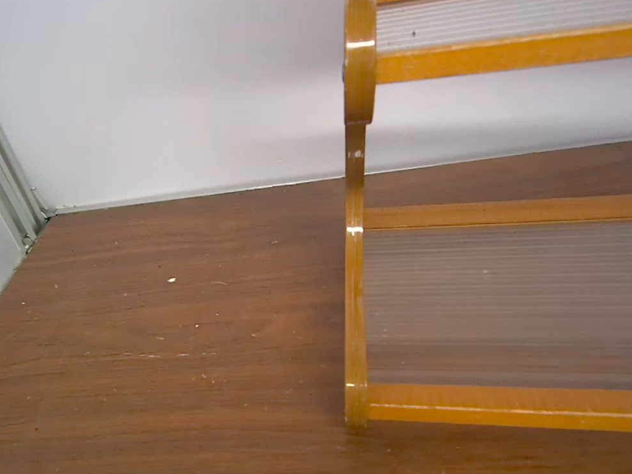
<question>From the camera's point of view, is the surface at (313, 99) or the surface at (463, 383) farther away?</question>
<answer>The surface at (313, 99)</answer>
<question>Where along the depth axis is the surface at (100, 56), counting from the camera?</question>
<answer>43.8 centimeters</answer>
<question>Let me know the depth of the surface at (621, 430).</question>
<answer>20.9 centimeters</answer>
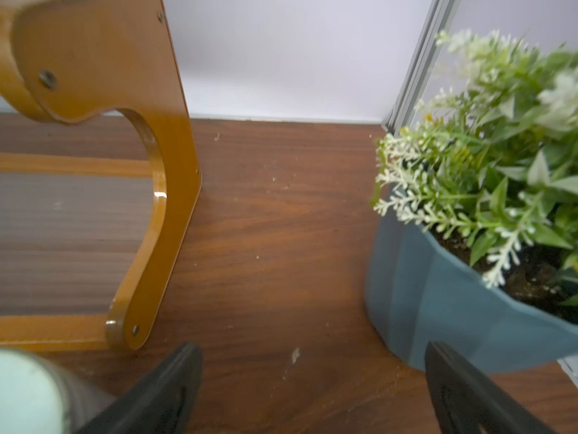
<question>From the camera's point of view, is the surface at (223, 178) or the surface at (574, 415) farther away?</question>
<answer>The surface at (223, 178)</answer>
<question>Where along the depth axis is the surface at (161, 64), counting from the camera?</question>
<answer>18.8 centimeters</answer>
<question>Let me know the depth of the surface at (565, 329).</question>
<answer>8.6 centimeters</answer>
